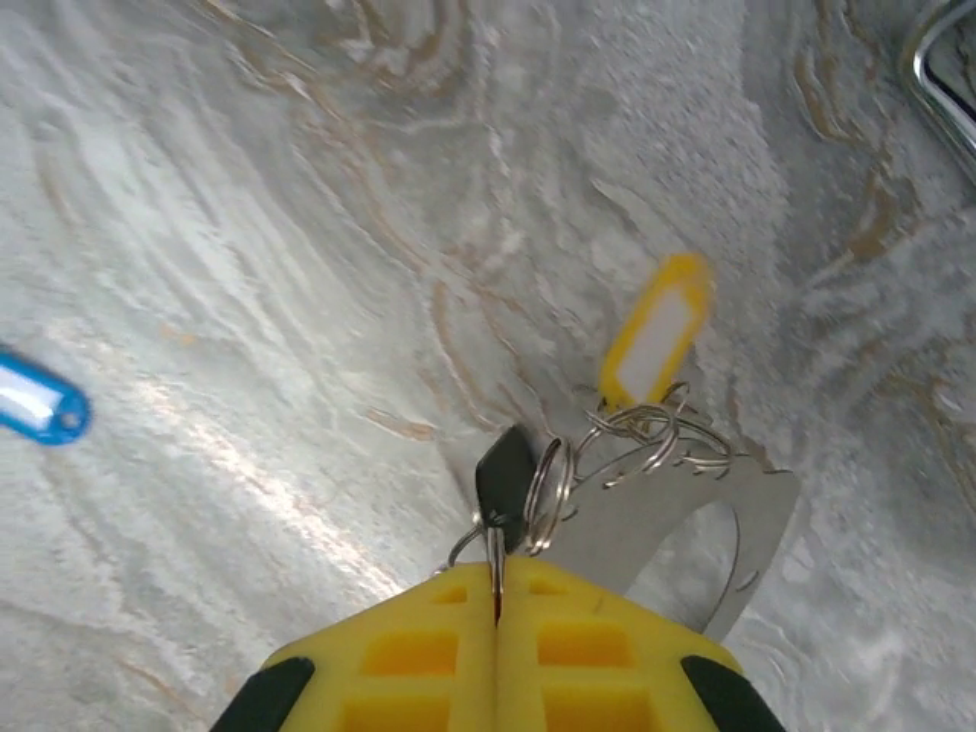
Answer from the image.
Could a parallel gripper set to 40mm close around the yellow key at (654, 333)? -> yep
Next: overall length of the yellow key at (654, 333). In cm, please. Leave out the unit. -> 5.9
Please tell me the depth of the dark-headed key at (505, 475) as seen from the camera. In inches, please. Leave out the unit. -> 7.6
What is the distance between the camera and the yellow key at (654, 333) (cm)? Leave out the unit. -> 19.9
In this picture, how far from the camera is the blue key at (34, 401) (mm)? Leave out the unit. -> 197
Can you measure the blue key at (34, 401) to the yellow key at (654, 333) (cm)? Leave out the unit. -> 20.8
